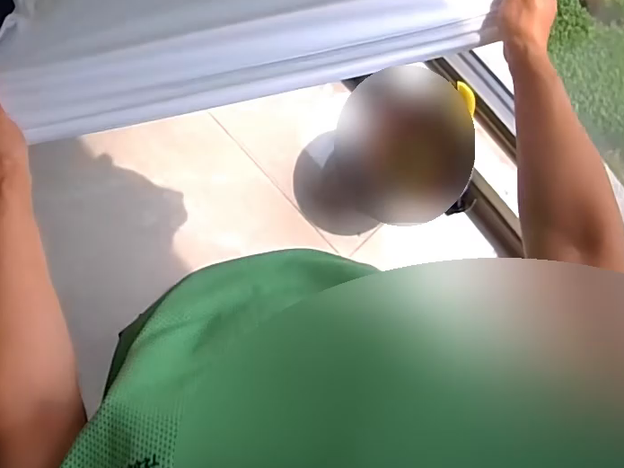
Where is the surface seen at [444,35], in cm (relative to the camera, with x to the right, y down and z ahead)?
(13.1, -18.0, 49.2)

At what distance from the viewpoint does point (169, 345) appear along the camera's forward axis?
14.60 inches

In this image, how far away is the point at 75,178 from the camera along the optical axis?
4.172 feet

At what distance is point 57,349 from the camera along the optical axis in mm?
366

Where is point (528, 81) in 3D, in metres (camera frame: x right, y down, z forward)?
(0.194, -0.121, 0.446)

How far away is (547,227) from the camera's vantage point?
38.2 cm

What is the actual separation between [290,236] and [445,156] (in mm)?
416

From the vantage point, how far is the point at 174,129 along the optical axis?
1.300m

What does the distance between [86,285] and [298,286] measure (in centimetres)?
101.6

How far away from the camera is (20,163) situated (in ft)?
1.366

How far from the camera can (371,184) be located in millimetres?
1316

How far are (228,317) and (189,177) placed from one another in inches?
37.81

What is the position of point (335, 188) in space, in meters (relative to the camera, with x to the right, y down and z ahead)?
(0.056, -0.107, 1.337)

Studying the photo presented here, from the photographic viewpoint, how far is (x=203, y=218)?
1312mm

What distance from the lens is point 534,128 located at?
0.422m
